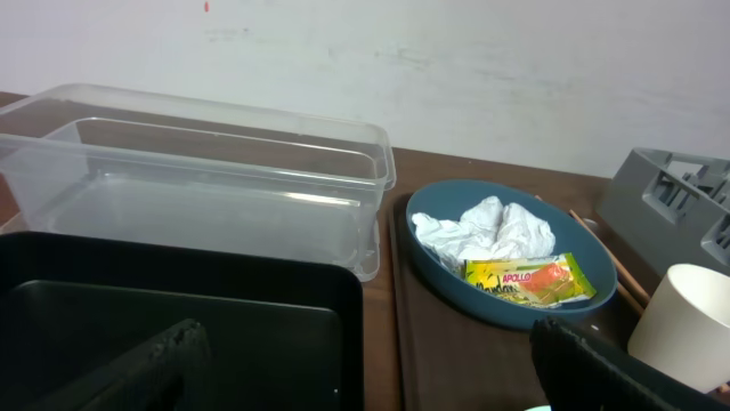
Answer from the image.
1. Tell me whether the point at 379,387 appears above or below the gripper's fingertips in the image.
below
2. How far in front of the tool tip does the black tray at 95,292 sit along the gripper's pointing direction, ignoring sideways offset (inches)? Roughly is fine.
roughly 6 in
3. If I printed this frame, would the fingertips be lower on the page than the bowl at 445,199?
yes
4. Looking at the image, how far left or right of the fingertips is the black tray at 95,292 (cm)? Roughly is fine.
left: 21 cm
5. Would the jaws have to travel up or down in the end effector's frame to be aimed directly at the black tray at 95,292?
down
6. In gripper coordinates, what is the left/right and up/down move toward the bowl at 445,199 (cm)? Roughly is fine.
right: 9 cm, then down: 11 cm
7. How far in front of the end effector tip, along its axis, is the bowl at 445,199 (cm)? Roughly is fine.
roughly 32 cm
